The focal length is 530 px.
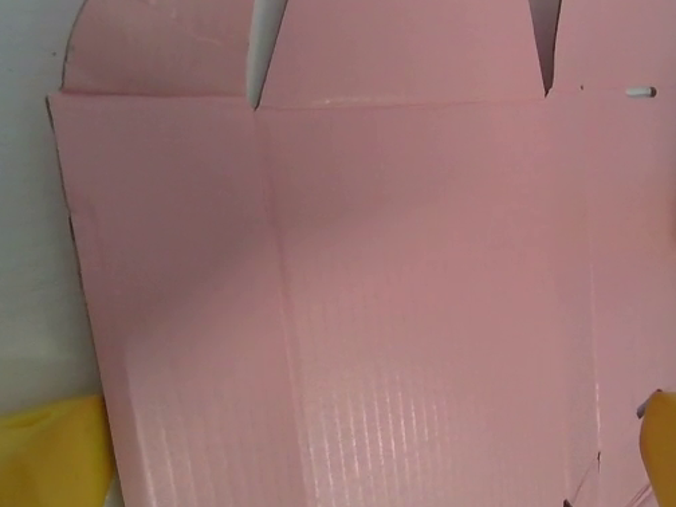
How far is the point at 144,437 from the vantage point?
98 millimetres

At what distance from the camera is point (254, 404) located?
111 millimetres

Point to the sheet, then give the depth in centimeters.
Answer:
(403,255), 13.3 centimeters

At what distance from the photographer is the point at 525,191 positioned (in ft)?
0.53

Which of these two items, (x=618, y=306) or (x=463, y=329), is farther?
(x=618, y=306)

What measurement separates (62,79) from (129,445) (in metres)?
0.07

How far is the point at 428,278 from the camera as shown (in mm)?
139

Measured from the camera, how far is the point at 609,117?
0.19 m

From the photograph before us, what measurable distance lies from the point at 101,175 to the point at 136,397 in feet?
0.13

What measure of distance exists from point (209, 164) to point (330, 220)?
0.03 metres

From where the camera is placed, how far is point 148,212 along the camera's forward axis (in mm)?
95

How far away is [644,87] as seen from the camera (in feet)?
0.70

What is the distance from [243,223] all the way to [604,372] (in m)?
0.17

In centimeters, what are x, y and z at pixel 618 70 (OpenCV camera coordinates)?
(10.9, -7.1, 19.6)

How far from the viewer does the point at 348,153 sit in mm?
120

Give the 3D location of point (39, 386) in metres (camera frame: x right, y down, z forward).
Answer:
(-0.050, 0.022, 0.091)

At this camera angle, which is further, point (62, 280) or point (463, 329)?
point (463, 329)

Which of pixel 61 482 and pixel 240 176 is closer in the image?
pixel 61 482
